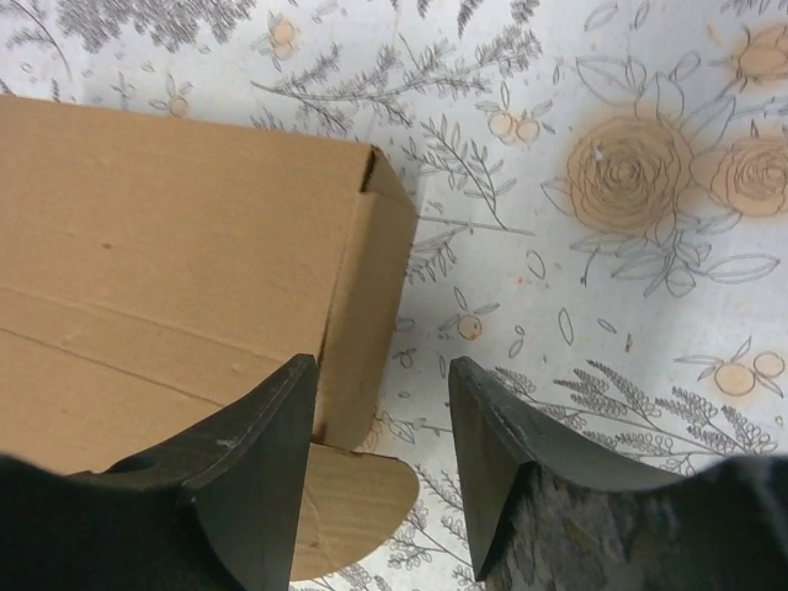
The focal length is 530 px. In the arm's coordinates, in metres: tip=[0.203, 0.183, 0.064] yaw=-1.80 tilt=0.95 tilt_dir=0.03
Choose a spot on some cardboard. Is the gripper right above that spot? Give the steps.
Cardboard: pixel (181, 249)
Spot straight below the gripper: (436, 352)
Error right in the picture ≈ -0.073 m
Error up in the picture ≈ 0.037 m
Picture right, in the arm's axes = (cos(yaw), sin(yaw)) = (cos(-1.80), sin(-1.80)) = (-0.227, -0.974)
Picture up, in the arm's axes = (-sin(yaw), cos(yaw)) = (0.974, -0.227)
Move = error right × picture right + error up × picture up = -0.073 × (-0.227, -0.974) + 0.037 × (0.974, -0.227) = (0.053, 0.063) m
Goal = tip + move = (0.203, 0.183) + (0.053, 0.063) = (0.256, 0.246) m
Distance to move = √(0.053² + 0.063²) = 0.082 m
Lined up (within 0.02 m)? 0.082 ≥ 0.02, so no
